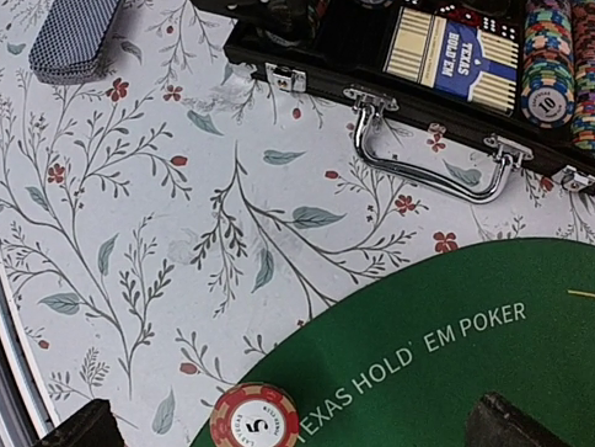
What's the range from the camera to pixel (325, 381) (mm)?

about 230 mm

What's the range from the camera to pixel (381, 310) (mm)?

about 240 mm

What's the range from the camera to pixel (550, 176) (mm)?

about 255 mm

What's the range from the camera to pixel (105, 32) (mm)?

about 265 mm

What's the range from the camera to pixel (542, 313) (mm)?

about 236 mm

